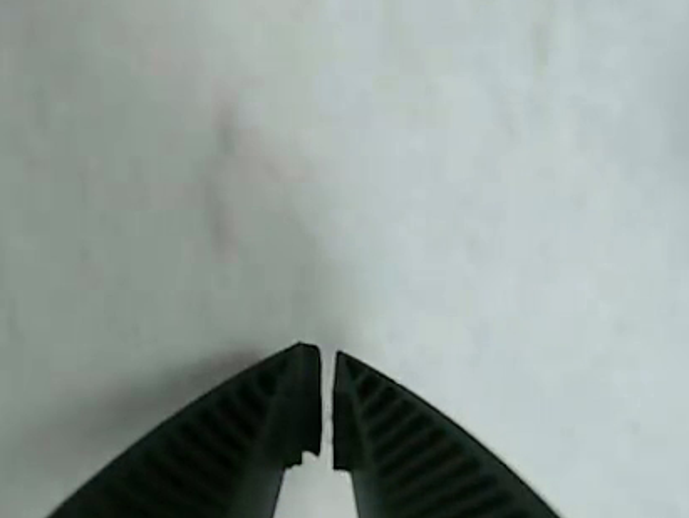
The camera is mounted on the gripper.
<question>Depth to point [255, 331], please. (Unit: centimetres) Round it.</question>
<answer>13 centimeters.</answer>
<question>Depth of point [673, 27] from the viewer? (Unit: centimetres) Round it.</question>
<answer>13 centimeters.</answer>
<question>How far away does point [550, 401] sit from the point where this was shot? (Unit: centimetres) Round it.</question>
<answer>13 centimeters.</answer>
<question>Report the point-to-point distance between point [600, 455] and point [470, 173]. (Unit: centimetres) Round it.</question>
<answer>6 centimeters.</answer>
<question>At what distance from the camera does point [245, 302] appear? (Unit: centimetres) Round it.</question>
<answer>13 centimeters.</answer>
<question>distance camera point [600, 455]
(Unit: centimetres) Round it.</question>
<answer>14 centimeters.</answer>
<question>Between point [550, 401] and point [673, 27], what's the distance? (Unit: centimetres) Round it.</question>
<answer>7 centimeters.</answer>
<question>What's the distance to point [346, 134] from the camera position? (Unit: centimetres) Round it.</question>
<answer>13 centimeters.</answer>
